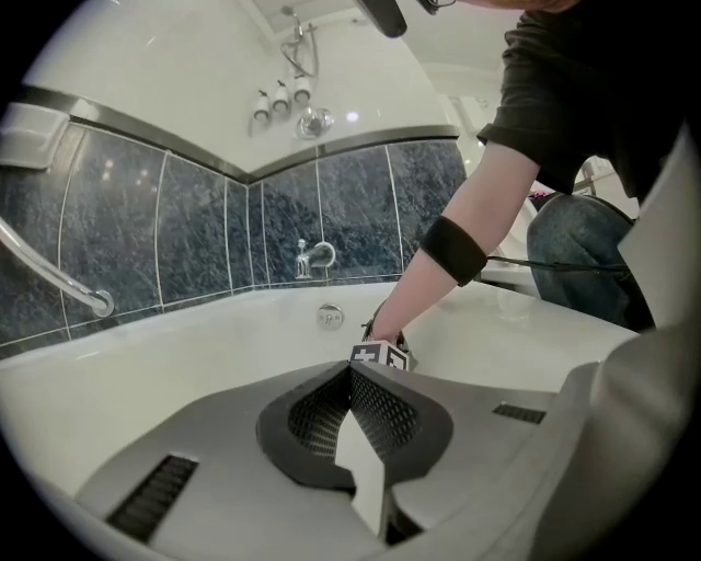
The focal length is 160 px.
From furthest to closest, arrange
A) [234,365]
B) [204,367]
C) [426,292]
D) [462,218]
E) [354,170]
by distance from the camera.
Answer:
1. [354,170]
2. [234,365]
3. [204,367]
4. [426,292]
5. [462,218]

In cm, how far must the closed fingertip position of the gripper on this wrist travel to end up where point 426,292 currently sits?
16.9

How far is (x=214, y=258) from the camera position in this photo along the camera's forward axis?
1.408 feet

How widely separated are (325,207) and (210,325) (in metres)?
0.463

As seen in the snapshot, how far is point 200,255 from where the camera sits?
15.15 inches

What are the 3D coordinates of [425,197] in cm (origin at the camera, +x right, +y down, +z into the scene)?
(22.6, -22.5, 41.6)

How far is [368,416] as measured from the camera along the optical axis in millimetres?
81

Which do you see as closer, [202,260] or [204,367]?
[204,367]

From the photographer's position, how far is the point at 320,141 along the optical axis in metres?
0.470

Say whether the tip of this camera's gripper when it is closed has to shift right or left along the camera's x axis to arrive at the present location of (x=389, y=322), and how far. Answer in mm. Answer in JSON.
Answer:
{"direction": "right", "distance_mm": 66}

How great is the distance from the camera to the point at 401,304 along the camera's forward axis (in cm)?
25.5

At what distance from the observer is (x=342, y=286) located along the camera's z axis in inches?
19.79

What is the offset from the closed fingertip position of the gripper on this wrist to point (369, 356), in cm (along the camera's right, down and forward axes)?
(2.9, 6.8, 12.8)

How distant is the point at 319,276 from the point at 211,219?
0.389 metres

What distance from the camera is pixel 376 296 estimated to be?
1.484ft

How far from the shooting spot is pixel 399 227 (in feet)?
1.461

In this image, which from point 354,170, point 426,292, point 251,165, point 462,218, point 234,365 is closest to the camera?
point 462,218

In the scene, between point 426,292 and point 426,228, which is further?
point 426,228

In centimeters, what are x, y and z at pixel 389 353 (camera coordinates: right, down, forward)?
(6.7, 11.7, 23.7)

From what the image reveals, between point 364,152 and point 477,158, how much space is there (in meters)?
0.345

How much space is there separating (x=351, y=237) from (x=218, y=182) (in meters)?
0.486

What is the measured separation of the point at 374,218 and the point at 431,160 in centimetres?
25.0

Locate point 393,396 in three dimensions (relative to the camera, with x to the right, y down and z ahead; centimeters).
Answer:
(2.3, 5.6, 6.7)

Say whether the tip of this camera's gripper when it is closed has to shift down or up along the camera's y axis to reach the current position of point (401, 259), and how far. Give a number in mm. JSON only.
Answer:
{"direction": "up", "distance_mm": 105}

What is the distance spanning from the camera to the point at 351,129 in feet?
1.450

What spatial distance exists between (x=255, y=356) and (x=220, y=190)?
1.809ft

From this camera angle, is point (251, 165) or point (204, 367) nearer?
point (204, 367)
